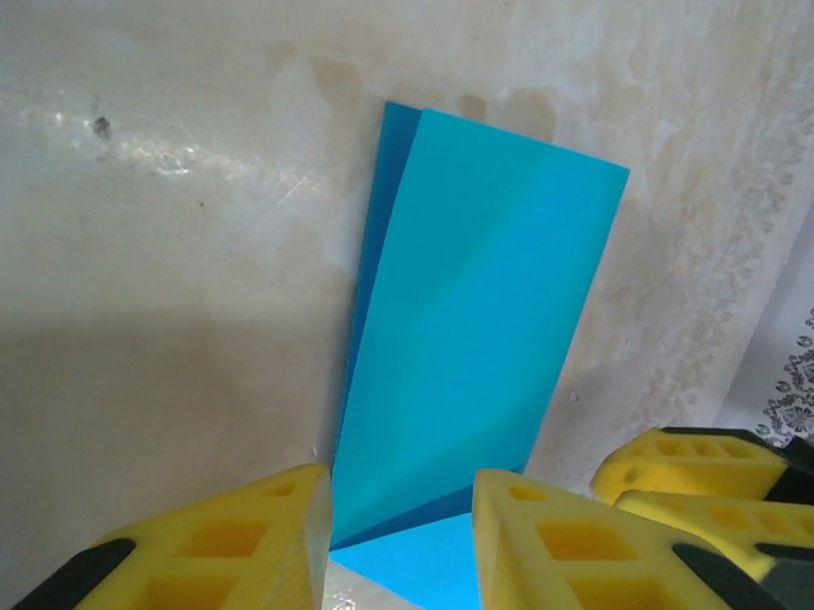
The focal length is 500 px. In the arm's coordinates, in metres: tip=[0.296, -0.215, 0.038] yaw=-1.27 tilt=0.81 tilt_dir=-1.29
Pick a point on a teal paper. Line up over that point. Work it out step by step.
Teal paper: pixel (501, 219)
Where the gripper would land: (324, 433)
Gap right in the image ≈ 0.051 m
Gap up in the image ≈ 0.037 m
Image right, in the arm's axes = (cos(yaw), sin(yaw)) = (cos(-1.27), sin(-1.27)) = (0.296, -0.955)
Image up, in the arm's axes = (-sin(yaw), cos(yaw)) = (0.955, 0.296)
Move = gap right × image right + gap up × image up = 0.051 × (0.296, -0.955) + 0.037 × (0.955, 0.296) = (0.050, -0.038) m
Goal = tip + move = (0.296, -0.215) + (0.050, -0.038) = (0.346, -0.253) m
Distance to move = √(0.050² + (-0.038)²) = 0.063 m
Already lined up (within 0.02 m)? 0.063 ≥ 0.02, so no
